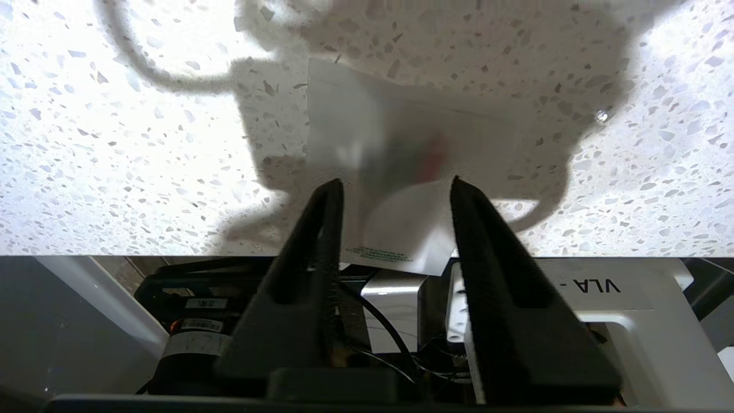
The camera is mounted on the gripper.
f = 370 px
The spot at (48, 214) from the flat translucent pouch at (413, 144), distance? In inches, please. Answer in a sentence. Measured in 3D, the distance from the spot at (48, 214) to the flat translucent pouch at (413, 144) is 6.4 inches.
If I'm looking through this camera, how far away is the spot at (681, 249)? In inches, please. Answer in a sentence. The range from the camera to the spot at (681, 249) is 6.7 inches.
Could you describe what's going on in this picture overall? A dark two-fingered gripper is held over the edge of a pale speckled surface, where a thin, flat, translucent packet lies partly over the edge. Below the edge there are cables, dark equipment and a white casing with a printed label.
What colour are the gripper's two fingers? The gripper's fingers are black.
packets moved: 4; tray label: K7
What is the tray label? The tray label is K7.
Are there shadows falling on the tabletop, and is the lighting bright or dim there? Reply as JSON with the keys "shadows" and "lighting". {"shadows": true, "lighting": "bright"}
